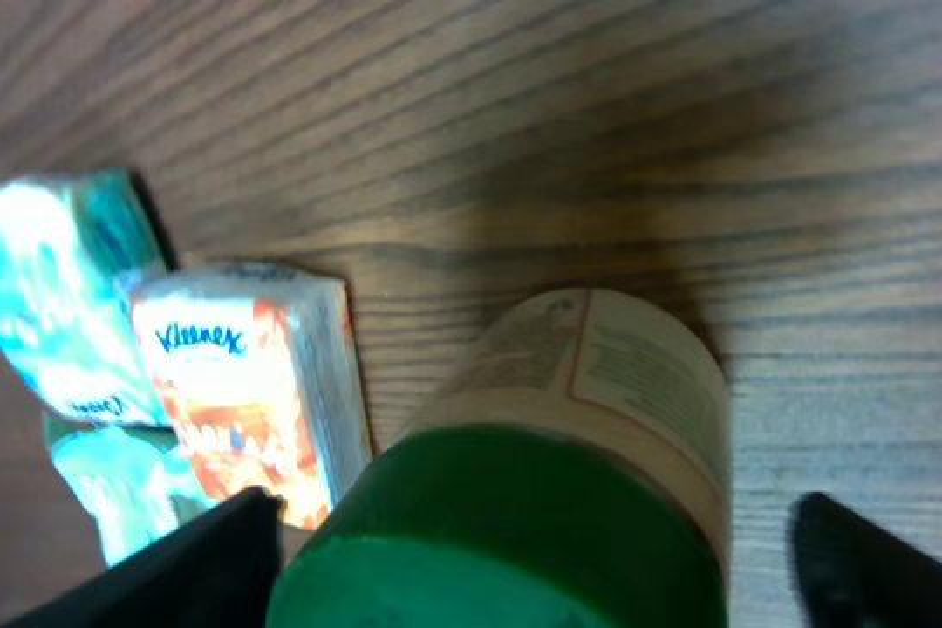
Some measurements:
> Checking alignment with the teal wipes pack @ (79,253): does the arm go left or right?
left
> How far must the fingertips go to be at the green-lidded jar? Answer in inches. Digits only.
1.2
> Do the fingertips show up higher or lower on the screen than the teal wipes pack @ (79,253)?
lower
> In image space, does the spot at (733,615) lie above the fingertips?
no
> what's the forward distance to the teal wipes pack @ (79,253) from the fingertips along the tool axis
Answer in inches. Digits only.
2.8
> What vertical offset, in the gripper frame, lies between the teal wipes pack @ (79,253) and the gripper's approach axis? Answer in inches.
up 0.9
